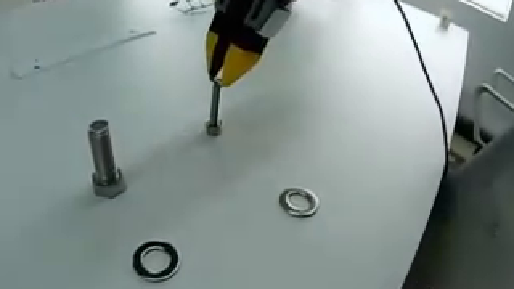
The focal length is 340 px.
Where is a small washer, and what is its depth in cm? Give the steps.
Position in the image: (156, 276)
Opposite edges: (134, 261), (179, 261)
Size in the image = 179 − 134 = 45 px
Real size ≈ 3.3 cm
Depth = focal length × real size ÷ size in the image = 340 × 3.3 ÷ 45 = 24.9 cm
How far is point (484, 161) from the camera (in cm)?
30.7
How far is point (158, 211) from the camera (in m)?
0.276
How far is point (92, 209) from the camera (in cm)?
27.1
